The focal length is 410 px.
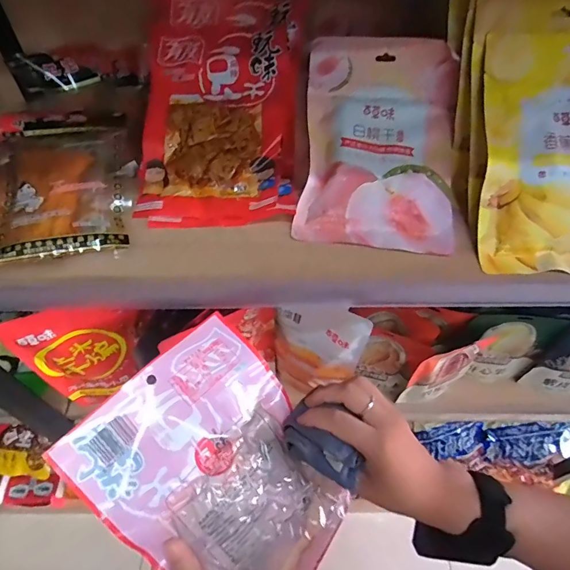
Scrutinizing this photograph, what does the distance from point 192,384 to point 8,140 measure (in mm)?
383

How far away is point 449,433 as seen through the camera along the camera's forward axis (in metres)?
0.900

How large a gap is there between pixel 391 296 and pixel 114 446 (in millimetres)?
282

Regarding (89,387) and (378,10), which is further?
(89,387)

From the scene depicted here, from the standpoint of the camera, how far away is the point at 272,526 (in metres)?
0.336

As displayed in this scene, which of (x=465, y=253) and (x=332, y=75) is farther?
(x=332, y=75)

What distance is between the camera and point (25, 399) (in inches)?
22.33

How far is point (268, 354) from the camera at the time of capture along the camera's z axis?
2.083 ft

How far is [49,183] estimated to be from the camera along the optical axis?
42.7cm

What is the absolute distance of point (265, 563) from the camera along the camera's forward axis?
12.91 inches

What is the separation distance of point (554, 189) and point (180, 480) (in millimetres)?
428

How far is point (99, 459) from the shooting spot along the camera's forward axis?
0.285 m

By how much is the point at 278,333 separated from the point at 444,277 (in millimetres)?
263

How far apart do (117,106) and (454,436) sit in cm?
90.0

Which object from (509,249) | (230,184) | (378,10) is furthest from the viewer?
(378,10)

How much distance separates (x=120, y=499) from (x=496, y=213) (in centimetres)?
42.1

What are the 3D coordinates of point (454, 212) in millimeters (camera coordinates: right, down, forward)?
(184, -78, 442)

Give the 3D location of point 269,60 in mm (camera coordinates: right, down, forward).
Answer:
(-19, -268, 484)

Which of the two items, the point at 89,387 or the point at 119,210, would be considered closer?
the point at 119,210

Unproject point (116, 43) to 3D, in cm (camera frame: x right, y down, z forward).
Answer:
(-21.9, -31.4, 52.9)

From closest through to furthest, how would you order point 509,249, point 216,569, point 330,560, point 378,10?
point 216,569 → point 509,249 → point 378,10 → point 330,560

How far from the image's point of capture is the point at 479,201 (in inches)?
16.45

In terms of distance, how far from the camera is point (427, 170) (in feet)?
1.453
